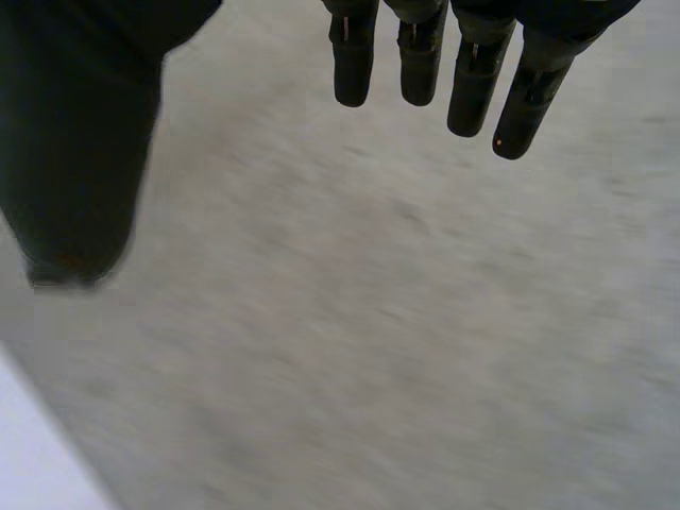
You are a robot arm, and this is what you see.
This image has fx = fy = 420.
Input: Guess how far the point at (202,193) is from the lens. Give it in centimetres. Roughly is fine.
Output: It's roughly 62 centimetres from the lens.
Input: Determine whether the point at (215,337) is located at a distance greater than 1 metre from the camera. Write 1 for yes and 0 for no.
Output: 0
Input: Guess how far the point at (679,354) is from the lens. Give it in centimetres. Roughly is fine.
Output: 59 centimetres or so.
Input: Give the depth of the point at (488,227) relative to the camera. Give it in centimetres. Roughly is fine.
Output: Approximately 62 centimetres.
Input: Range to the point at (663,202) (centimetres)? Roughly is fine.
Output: Around 63 centimetres.
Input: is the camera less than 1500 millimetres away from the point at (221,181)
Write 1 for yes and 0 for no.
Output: 1
